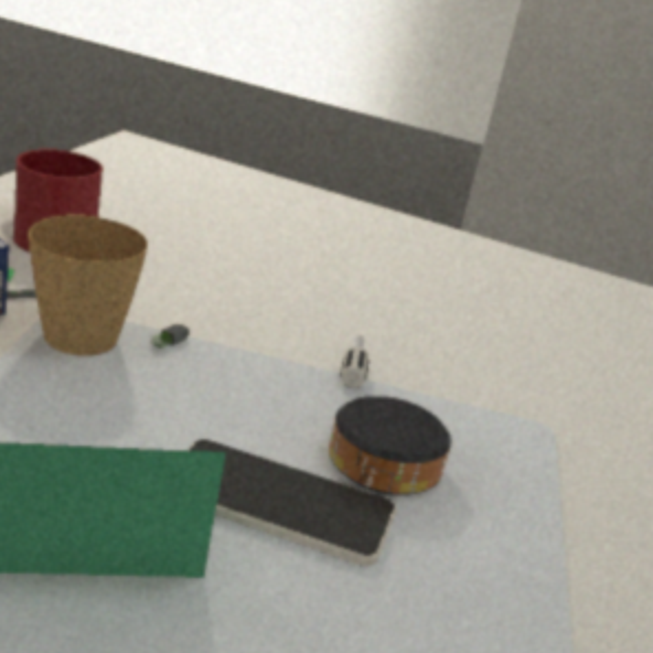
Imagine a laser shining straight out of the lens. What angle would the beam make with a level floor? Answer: 26 degrees
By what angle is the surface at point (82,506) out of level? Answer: 90 degrees
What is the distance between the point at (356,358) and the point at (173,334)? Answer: 15.4 cm
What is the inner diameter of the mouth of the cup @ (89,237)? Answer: 9.1 cm
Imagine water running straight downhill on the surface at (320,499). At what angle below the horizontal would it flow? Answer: 0 degrees
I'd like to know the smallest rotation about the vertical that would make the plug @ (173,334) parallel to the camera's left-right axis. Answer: 57 degrees
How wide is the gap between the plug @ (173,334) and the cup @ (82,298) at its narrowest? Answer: 2.4 cm
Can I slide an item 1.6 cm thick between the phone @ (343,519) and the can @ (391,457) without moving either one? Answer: no
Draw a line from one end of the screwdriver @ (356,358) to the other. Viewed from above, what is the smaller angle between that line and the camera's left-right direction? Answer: 84 degrees
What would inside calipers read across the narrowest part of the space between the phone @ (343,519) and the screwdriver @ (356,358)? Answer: 14.1 cm
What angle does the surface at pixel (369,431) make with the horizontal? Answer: 2 degrees
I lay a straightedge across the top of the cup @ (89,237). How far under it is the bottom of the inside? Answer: 8.7 cm
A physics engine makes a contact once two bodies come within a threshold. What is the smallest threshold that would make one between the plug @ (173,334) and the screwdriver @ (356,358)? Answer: 13.2 cm
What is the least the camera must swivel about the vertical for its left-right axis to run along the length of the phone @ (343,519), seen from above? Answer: 16 degrees
